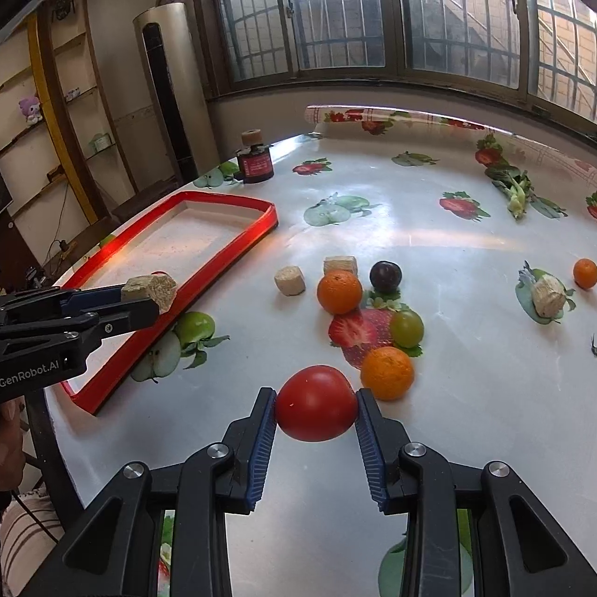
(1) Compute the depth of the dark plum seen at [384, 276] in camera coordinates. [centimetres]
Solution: 23.5 centimetres.
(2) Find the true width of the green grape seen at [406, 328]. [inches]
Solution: 1.0 inches.
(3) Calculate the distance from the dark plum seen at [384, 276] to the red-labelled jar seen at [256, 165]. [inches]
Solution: 12.9 inches.
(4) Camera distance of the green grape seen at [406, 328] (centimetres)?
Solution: 19.9 centimetres.
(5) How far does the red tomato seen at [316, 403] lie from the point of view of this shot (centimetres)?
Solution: 10.2 centimetres.
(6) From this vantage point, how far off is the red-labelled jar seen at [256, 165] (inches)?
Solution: 16.6 inches.
